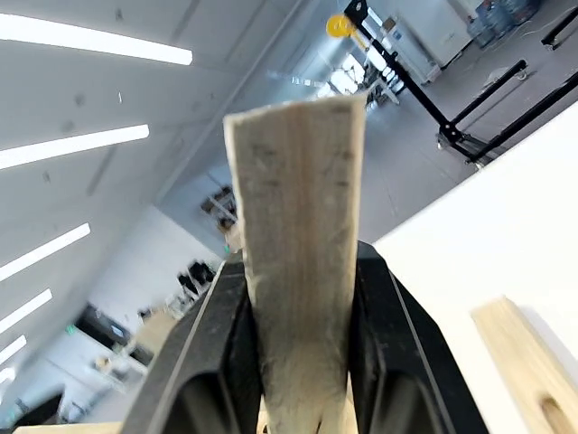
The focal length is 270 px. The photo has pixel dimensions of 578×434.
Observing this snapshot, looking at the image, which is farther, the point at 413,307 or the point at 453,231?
the point at 453,231

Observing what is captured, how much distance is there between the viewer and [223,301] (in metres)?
0.062

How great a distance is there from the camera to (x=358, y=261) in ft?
0.239

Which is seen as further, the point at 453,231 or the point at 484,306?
the point at 453,231

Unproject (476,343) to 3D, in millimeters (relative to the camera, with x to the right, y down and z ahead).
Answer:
(161, 100, 246)

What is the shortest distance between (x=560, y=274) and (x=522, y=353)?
0.078 metres

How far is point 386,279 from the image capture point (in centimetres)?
6.7

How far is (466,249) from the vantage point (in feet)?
1.095

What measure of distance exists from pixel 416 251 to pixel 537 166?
0.175 m

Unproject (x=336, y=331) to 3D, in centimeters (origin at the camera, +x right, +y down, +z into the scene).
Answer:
(0.9, 2.4, 6.5)

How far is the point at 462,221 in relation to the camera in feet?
1.215

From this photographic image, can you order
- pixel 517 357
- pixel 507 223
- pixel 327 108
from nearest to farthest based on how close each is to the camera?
pixel 327 108 → pixel 517 357 → pixel 507 223

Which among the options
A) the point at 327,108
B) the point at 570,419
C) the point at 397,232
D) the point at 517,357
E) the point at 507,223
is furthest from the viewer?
the point at 397,232

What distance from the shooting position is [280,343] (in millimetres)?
66

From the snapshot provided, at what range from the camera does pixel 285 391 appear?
0.240 feet

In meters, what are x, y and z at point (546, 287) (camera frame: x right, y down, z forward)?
(0.212, 0.048, 0.230)

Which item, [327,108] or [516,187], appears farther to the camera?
[516,187]

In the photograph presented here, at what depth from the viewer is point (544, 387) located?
18.4 cm

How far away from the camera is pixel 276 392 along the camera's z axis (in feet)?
0.241

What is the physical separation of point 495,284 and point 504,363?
84 mm

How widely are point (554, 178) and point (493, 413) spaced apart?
25.9 cm

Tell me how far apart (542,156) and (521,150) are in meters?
0.042
